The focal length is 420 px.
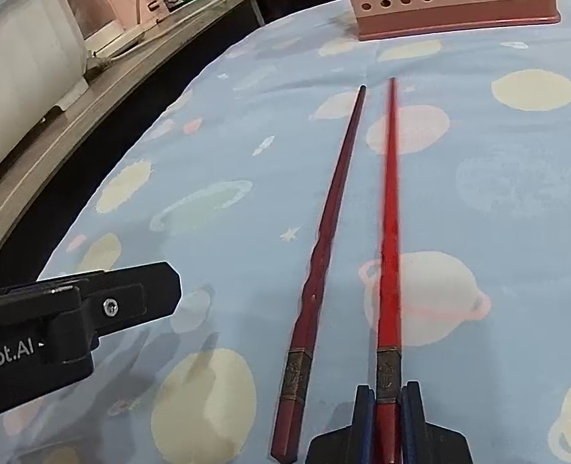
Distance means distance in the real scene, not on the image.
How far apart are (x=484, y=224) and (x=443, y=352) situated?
0.06 metres

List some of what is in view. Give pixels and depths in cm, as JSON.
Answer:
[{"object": "bright red chopstick", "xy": [389, 248], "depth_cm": 16.3}]

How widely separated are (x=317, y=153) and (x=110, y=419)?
17.8cm

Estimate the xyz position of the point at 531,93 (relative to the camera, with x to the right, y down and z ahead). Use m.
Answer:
(0.135, -0.087, 0.204)

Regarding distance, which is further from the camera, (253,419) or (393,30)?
(393,30)

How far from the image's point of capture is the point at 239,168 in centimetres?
26.8

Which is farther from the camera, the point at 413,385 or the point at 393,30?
the point at 393,30

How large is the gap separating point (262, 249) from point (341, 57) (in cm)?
21.8

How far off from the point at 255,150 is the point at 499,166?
0.518 feet

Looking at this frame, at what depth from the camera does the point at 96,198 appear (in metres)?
0.36

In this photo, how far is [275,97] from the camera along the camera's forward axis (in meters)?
0.33

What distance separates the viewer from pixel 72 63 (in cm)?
44.2

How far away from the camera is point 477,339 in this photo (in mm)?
121

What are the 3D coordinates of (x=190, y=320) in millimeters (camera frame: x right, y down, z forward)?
(-45, 39, 190)

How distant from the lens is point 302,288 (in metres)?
0.17

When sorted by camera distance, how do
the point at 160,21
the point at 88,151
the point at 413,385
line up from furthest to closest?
the point at 160,21, the point at 88,151, the point at 413,385

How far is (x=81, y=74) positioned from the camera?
473 millimetres

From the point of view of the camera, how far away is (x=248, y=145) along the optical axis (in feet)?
0.94
